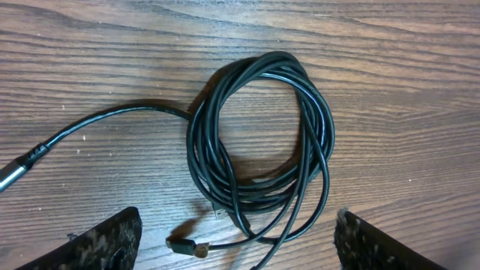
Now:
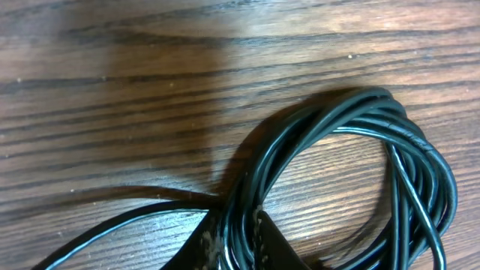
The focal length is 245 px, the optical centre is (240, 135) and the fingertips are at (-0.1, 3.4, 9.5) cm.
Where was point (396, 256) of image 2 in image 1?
[301, 173]
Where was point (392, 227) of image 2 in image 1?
[301, 156]
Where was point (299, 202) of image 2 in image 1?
[246, 131]
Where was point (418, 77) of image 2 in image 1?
[321, 61]
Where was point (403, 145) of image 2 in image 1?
[303, 91]
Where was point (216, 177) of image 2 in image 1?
[193, 101]
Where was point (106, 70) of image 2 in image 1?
[144, 24]
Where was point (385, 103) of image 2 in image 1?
[294, 64]
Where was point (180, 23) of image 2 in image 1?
[186, 7]
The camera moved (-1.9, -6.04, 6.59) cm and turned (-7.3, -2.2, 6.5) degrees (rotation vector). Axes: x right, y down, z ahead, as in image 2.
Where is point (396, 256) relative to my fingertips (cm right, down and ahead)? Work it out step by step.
In image 1: (301, 173)
Lens distortion: small
Corrected for the turn = (301, 173) rotated by (7.3, 2.2, -6.5) degrees = (313, 134)
Shift in y = 134 - 256 = -122 px
Pixels from centre = 134 - 135 = -1 px
Depth = (focal length * move down - pixels from centre * move ahead) / shift = (245 * (-6.04) - (-1) * 6.59) / (-122) = (-1479.8 - (-6.59)) / (-122) = -1473.21 / (-122) = 12.1 cm
Right of the camera = (x - centre x) * depth / focal length = (396 - 240) * 12.1 / 245 = 7.7 cm
Down from the camera = (y - centre y) * depth / focal length = (256 - 135) * 12.1 / 245 = 6.0 cm
From the fingertips = (right, down, depth) - fingertips = (7.7, 6.0, 12.1) - (-0.1, 3.4, 9.5) = (7.8, 2.6, 2.6) cm
Between the fingers? no
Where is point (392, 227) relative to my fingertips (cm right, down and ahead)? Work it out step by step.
In image 1: (301, 156)
Lens distortion: small
Corrected for the turn = (301, 156) rotated by (7.3, 2.2, -6.5) degrees = (311, 117)
Shift in y = 117 - 227 = -110 px
Pixels from centre = 117 - 135 = -18 px
Depth = (focal length * move down - pixels from centre * move ahead) / shift = (245 * (-6.04) - (-18) * 6.59) / (-110) = (-1479.8 - (-118.62)) / (-110) = -1361.18 / (-110) = 12.4 cm
Right of the camera = (x - centre x) * depth / focal length = (392 - 240) * 12.4 / 245 = 7.7 cm
Down from the camera = (y - centre y) * depth / focal length = (227 - 135) * 12.4 / 245 = 4.7 cm
From the fingertips = (right, down, depth) - fingertips = (7.7, 4.7, 12.4) - (-0.1, 3.4, 9.5) = (7.8, 1.3, 2.9) cm
Between the fingers? no
